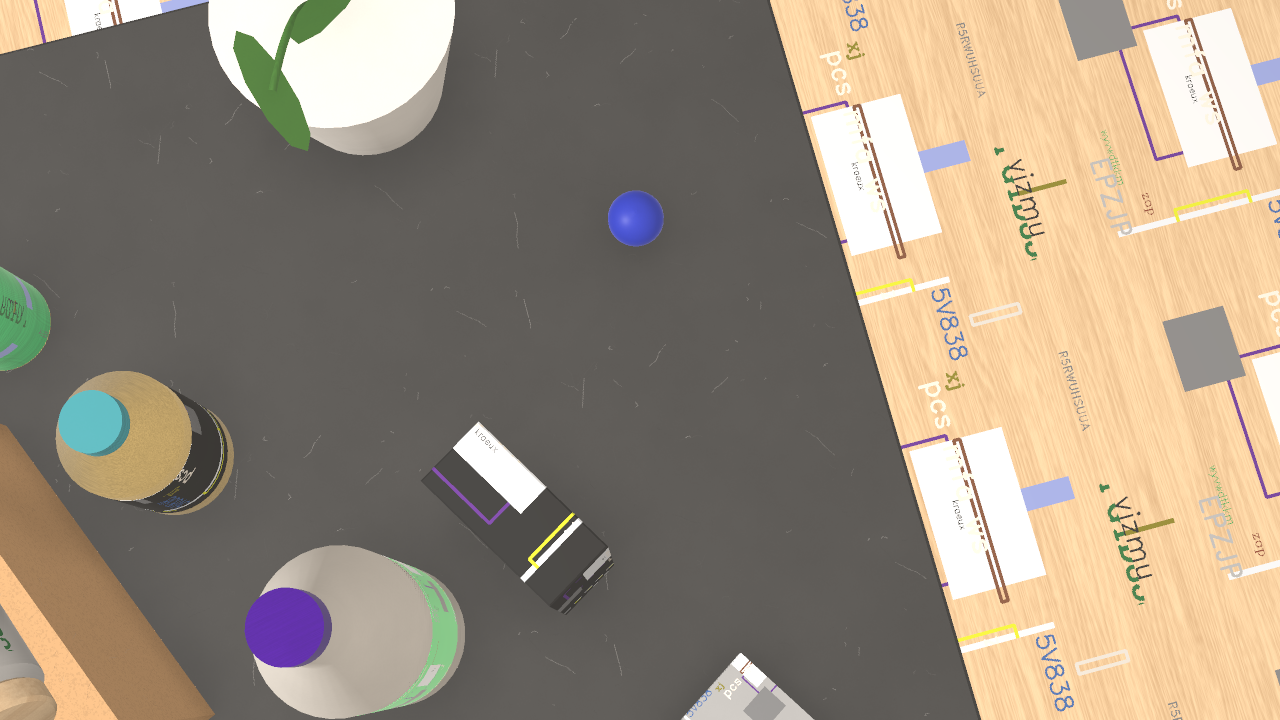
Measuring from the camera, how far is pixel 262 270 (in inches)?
39.00

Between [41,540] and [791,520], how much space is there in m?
0.394

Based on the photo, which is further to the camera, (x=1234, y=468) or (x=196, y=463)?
(x=1234, y=468)

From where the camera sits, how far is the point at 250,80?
793 millimetres

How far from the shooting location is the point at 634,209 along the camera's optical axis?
0.964m

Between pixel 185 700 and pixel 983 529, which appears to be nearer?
pixel 185 700

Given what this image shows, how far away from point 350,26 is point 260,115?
0.441 feet

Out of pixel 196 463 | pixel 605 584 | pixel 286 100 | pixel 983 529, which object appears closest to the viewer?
pixel 286 100

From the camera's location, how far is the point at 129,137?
1.004m

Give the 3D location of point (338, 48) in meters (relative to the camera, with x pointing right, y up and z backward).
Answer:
(-0.154, 0.159, -0.893)

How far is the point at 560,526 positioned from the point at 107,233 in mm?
364

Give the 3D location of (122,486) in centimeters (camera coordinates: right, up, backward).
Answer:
(-25.3, -6.2, -85.5)

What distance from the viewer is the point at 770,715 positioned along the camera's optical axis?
93.8 cm

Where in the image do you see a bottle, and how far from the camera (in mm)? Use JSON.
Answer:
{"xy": [354, 633], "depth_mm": 723}

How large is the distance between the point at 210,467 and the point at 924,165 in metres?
1.172

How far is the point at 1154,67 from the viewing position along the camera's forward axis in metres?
1.948

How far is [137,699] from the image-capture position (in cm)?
83.3

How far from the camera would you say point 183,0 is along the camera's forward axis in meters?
1.963

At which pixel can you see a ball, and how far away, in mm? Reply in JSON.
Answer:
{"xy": [635, 218], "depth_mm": 963}
